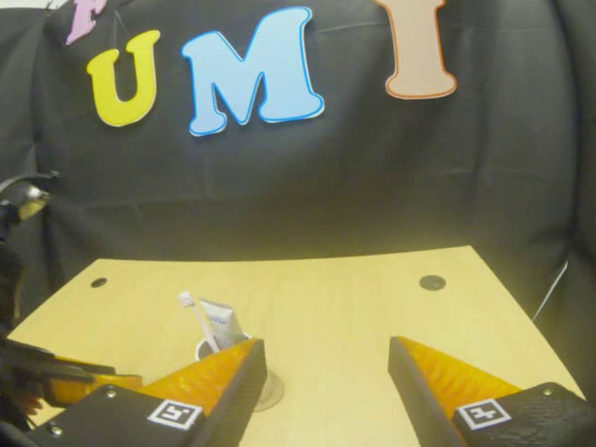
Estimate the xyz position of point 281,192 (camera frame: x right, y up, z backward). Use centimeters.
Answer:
(-4.0, 8.2, -69.4)

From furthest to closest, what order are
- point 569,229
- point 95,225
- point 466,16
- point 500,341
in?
point 95,225
point 569,229
point 466,16
point 500,341

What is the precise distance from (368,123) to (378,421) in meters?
0.60

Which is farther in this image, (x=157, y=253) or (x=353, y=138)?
(x=157, y=253)

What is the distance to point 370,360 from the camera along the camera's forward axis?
1.240ft

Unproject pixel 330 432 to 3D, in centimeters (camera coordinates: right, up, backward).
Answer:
(2.7, -28.4, -26.5)

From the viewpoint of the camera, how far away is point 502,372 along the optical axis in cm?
28.3

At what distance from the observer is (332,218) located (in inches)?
27.16

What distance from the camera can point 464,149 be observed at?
21.91 inches

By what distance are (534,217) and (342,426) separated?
654 mm

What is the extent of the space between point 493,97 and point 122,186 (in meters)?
1.07

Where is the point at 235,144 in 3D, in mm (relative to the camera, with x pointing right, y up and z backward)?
(-156, 217, -684)

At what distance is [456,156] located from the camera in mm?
567

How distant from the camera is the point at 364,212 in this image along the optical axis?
66.8cm

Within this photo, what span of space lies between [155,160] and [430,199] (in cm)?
75.2

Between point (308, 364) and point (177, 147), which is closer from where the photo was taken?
point (308, 364)

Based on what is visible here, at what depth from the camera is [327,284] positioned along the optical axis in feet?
1.96

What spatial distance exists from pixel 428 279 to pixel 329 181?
1.071ft

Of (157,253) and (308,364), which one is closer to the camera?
(308,364)

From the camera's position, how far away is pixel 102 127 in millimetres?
771

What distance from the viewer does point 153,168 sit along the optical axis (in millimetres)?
777

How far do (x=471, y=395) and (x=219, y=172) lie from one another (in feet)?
2.40

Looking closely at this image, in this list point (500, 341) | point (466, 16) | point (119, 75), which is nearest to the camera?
point (500, 341)
